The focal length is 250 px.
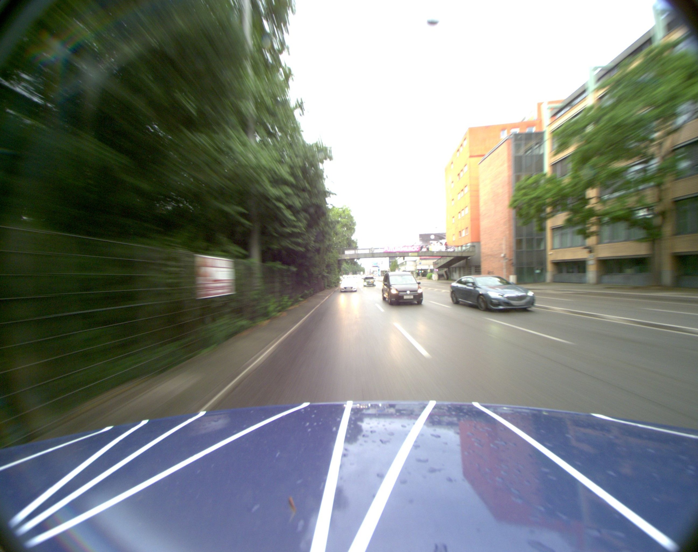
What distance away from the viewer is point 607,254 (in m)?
24.3

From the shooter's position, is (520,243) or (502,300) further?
(520,243)

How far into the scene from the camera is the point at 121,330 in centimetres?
461

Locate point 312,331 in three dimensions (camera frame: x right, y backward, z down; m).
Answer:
(-1.20, -7.74, 1.66)

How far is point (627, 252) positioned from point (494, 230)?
574 inches

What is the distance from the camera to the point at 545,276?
1252 inches

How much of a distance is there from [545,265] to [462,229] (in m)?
19.7

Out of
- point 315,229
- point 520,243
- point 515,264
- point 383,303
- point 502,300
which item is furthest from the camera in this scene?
point 520,243

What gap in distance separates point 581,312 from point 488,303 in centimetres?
330

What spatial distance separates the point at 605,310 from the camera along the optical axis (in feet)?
31.6

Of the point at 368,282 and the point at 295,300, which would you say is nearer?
the point at 295,300

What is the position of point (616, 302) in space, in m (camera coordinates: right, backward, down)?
(13.30, -12.27, 1.17)

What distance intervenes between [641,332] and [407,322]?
232 inches

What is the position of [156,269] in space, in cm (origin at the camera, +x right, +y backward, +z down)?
(-427, -539, -20)

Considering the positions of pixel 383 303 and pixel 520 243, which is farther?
pixel 520 243

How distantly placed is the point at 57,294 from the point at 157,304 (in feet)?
9.91

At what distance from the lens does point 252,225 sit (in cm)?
780

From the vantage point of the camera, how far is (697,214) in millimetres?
18297

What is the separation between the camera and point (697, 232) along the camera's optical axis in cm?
1801

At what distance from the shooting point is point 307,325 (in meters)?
8.74

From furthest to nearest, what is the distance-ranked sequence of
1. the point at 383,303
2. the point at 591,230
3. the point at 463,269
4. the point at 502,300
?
the point at 463,269 > the point at 591,230 > the point at 383,303 > the point at 502,300

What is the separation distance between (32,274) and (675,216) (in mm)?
34005

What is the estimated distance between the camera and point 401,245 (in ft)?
130
